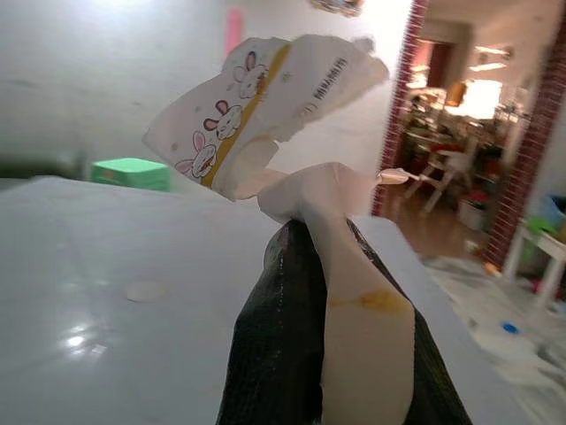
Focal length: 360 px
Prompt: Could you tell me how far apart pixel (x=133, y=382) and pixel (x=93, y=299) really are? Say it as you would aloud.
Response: one hundred thirty-six millimetres

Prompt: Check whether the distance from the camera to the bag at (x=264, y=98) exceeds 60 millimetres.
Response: yes

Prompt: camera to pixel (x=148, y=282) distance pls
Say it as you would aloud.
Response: four hundred twenty-five millimetres

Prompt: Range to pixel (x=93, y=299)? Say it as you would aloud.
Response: three hundred eighty-two millimetres

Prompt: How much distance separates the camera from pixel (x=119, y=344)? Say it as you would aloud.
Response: three hundred twenty-one millimetres

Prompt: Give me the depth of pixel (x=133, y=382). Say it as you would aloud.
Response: two hundred eighty-three millimetres

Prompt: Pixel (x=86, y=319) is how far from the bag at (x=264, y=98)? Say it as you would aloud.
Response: three hundred thirty-one millimetres

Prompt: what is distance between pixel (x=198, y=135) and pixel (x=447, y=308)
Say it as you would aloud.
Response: four hundred twenty millimetres

